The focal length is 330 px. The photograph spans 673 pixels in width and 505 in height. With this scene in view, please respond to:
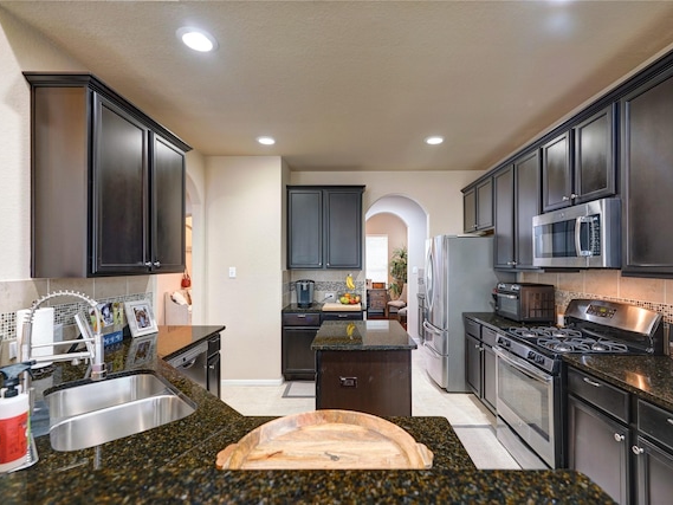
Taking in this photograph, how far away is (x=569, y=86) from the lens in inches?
90.0

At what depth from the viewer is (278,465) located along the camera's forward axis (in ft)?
2.76

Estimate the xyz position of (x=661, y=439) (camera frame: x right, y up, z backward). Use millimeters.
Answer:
(1363, -782, -1334)

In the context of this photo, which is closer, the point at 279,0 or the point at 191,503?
the point at 191,503

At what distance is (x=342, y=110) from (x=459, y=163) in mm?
2137

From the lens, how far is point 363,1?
5.14 ft

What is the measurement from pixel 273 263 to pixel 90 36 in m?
2.53

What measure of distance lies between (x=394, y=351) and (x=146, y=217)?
184 centimetres

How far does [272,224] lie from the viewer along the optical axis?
3.99 m

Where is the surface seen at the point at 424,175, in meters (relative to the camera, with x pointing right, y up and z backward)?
(1.22, 1.06, -4.56)

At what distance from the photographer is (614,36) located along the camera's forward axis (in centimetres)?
175

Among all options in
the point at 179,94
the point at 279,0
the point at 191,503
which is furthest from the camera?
the point at 179,94

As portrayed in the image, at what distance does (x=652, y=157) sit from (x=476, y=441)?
2.31 m

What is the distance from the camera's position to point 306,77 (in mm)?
2235

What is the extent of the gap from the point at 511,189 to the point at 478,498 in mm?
3229

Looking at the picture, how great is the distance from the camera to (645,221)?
5.67 feet

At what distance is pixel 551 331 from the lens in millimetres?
2514

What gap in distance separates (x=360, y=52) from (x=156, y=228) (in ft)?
5.73

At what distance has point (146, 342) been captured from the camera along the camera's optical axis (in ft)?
7.57

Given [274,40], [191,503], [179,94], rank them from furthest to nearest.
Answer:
[179,94] → [274,40] → [191,503]

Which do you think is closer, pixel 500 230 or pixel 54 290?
pixel 54 290

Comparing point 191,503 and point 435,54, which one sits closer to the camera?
point 191,503

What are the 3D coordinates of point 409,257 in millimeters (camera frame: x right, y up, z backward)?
(1438, -91, -6440)
